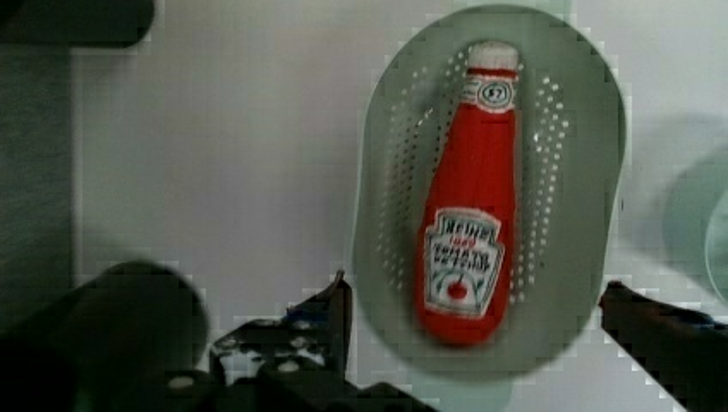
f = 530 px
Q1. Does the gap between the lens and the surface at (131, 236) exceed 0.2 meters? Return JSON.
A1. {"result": true}

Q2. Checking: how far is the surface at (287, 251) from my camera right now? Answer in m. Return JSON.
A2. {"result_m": 0.387}

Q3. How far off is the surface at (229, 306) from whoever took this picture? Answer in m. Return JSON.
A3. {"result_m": 0.385}

